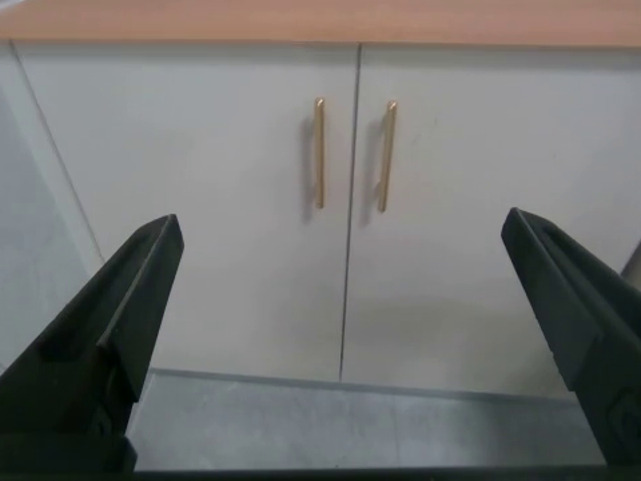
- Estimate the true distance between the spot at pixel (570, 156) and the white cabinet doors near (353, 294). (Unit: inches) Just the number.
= 15.0
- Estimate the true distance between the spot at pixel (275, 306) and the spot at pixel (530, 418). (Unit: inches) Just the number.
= 26.2
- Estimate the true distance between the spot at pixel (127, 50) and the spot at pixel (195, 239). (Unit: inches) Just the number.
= 11.4
